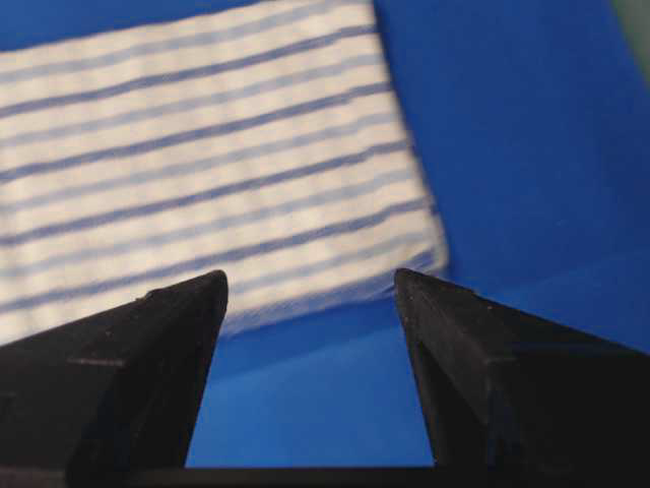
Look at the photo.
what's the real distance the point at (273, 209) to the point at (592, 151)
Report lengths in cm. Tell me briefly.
That's roughly 14.3 cm.

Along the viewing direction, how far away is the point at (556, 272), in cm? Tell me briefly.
27.6 cm, roughly.

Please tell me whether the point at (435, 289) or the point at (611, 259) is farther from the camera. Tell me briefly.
The point at (611, 259) is the farther one.

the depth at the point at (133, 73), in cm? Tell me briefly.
It's about 28.1 cm away.

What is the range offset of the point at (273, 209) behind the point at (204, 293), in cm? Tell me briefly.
My estimate is 13.4 cm.

